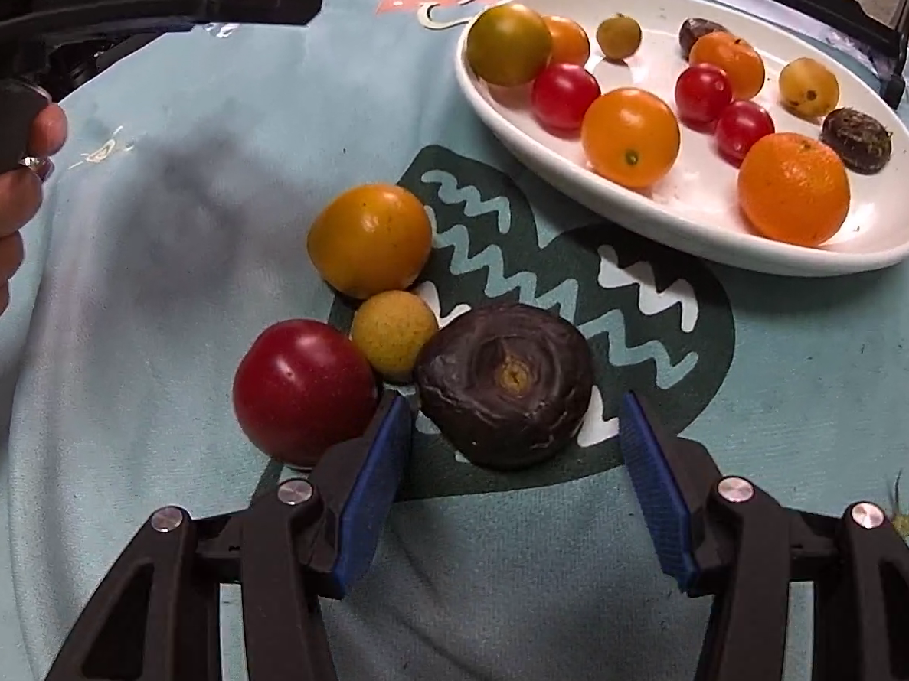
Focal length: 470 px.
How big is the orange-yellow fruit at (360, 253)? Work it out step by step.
True size ≈ 3.8 cm
Edges: (331, 287), (413, 194)
Apparent size = √((413 - 331)² + (287 - 194)²) = 124 px
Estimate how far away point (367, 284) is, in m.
0.133
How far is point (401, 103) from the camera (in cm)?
22.4
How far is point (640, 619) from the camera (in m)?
0.095
